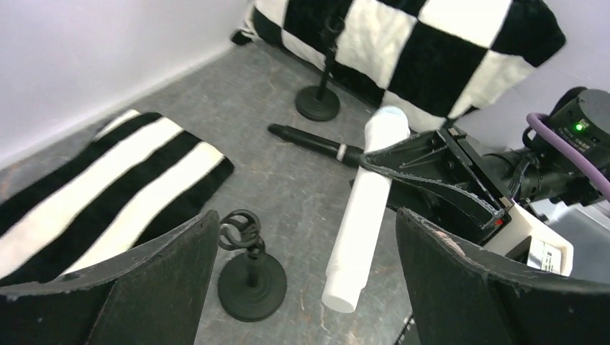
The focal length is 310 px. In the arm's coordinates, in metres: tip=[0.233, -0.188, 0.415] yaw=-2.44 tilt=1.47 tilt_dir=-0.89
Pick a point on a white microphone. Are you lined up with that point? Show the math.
White microphone: pixel (386, 129)
Going straight down, the gripper lands at: (268, 328)
Error right in the image ≈ 0.100 m
Error up in the image ≈ 0.151 m
Image right, in the arm's axes = (cos(yaw), sin(yaw)) = (cos(-2.44), sin(-2.44)) = (-0.764, -0.645)
Image up, in the arm's axes = (-sin(yaw), cos(yaw)) = (0.645, -0.764)
Move = error right × image right + error up × image up = 0.100 × (-0.764, -0.645) + 0.151 × (0.645, -0.764) = (0.021, -0.180) m
New position = tip + move = (0.233, -0.188) + (0.021, -0.180) = (0.254, -0.368) m
Length of the move = √(0.021² + (-0.180)²) = 0.181 m
Lined up (within 0.02 m)? 0.181 ≥ 0.02, so no
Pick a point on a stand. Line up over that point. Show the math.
Stand: pixel (252, 283)
Going straight down, the gripper lands at: (268, 328)
Error right in the image ≈ -0.030 m
Error up in the image ≈ 0.058 m
Image right, in the arm's axes = (cos(yaw), sin(yaw)) = (cos(-2.44), sin(-2.44)) = (-0.764, -0.645)
Image up, in the arm's axes = (-sin(yaw), cos(yaw)) = (0.645, -0.764)
Move = error right × image right + error up × image up = -0.030 × (-0.764, -0.645) + 0.058 × (0.645, -0.764) = (0.060, -0.025) m
New position = tip + move = (0.233, -0.188) + (0.060, -0.025) = (0.293, -0.213) m
Length of the move = √(0.060² + (-0.025)²) = 0.065 m
Lined up before the move (within 0.02 m)? 0.065 ≥ 0.02, so no
